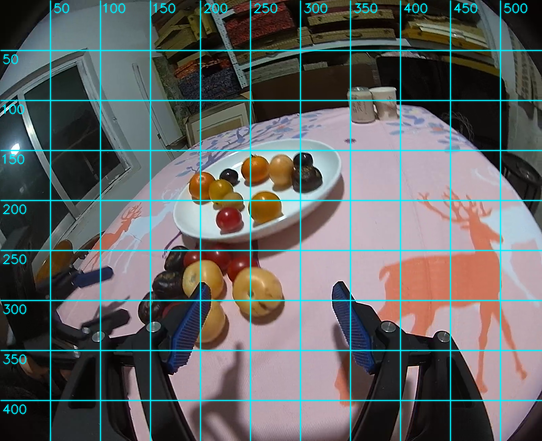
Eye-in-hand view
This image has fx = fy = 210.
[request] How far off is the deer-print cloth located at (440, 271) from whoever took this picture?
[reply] Roughly 0.139 m
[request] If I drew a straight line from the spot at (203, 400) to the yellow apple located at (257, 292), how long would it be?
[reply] Roughly 0.106 m
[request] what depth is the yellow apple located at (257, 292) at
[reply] Roughly 0.157 m
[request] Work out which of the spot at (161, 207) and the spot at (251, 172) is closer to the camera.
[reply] The spot at (251, 172)
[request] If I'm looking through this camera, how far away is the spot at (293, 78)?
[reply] Roughly 1.082 m
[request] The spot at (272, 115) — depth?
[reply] Roughly 1.292 m
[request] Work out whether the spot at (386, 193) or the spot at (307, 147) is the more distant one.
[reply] The spot at (307, 147)
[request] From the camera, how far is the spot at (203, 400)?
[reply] Roughly 0.121 m
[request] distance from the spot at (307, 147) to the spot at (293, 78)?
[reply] Roughly 1.130 m
